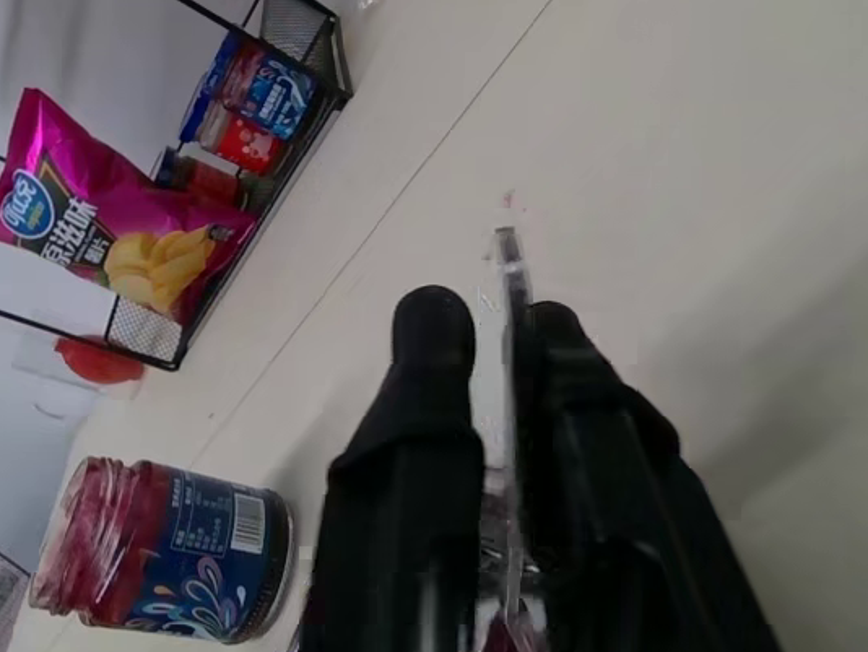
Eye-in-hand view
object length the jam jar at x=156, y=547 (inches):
3.8
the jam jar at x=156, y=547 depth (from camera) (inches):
9.3
